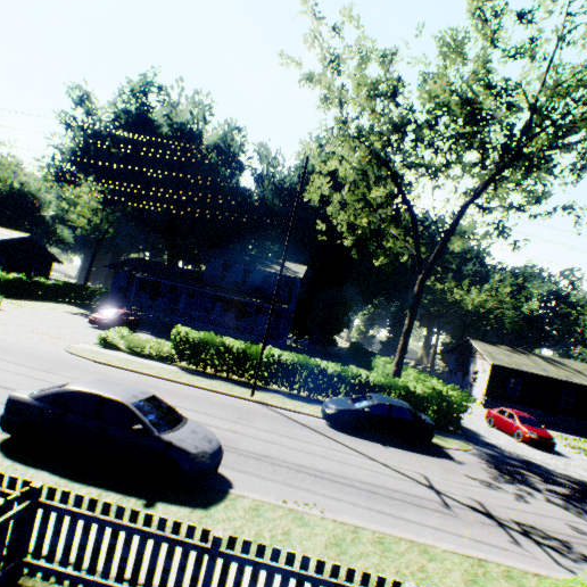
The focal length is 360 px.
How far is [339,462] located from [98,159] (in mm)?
61241

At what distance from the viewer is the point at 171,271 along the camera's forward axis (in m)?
43.2

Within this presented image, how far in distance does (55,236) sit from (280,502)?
79189 mm

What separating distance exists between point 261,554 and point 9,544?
319 cm

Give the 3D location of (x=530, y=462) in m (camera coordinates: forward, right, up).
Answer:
(17.30, 11.51, -8.24)

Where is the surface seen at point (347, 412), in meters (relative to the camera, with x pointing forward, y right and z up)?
(15.44, 2.33, -5.17)

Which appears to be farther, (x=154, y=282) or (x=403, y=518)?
(x=154, y=282)

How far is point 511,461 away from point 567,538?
24.8 ft

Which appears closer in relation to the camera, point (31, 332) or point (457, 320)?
point (31, 332)

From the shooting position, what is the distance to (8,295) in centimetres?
3586

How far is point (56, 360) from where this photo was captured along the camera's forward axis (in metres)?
16.0

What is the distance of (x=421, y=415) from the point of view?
16.1m

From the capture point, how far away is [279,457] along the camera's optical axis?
35.2 feet

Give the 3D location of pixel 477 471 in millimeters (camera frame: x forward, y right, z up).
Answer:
(14012, 7246, -7058)

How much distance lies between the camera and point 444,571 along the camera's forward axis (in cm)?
674

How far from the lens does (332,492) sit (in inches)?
366

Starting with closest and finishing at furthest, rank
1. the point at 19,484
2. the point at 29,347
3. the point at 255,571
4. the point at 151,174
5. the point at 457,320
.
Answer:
the point at 255,571 < the point at 19,484 < the point at 29,347 < the point at 151,174 < the point at 457,320

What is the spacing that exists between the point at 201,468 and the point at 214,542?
335cm

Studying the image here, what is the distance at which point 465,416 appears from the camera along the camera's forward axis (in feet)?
88.8

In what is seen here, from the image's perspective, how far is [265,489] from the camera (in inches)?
338

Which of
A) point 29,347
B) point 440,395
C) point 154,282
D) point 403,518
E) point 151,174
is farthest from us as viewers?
point 151,174

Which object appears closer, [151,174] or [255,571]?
[255,571]

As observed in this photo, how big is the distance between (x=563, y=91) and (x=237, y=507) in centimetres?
2159
